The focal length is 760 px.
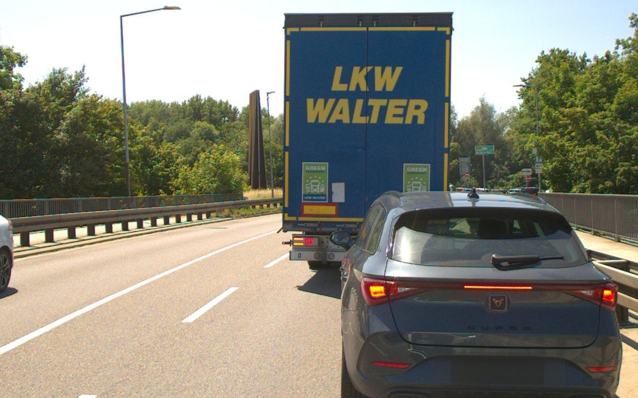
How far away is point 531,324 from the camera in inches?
162

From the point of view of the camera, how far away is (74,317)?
885 centimetres

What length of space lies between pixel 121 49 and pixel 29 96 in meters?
4.46

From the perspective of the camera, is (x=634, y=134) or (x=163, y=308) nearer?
(x=163, y=308)

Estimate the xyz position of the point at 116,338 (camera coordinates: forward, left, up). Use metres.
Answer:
(7.56, 2.00, -1.32)

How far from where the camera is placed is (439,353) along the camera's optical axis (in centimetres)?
410

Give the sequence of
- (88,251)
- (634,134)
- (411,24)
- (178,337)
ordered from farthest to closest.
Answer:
1. (634,134)
2. (88,251)
3. (411,24)
4. (178,337)

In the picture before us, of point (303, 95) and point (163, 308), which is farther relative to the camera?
point (303, 95)

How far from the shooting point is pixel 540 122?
187 feet

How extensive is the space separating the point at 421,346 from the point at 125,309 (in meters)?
5.93

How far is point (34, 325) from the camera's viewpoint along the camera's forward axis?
27.2 feet

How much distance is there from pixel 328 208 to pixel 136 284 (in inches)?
123

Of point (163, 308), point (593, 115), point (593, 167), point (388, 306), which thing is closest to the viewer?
point (388, 306)

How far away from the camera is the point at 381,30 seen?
11.4m

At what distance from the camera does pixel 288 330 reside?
26.5 ft

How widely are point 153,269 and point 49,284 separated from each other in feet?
8.05

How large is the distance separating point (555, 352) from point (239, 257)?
1246cm

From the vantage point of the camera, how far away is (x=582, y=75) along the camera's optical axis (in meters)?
57.3

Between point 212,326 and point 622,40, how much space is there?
2609 inches

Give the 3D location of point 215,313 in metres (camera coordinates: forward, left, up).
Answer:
(9.17, 1.25, -1.31)

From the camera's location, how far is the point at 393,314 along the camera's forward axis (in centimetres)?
417

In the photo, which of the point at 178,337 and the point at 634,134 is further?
the point at 634,134

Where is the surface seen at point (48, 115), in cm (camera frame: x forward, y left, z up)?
(3107, 1107, 327)
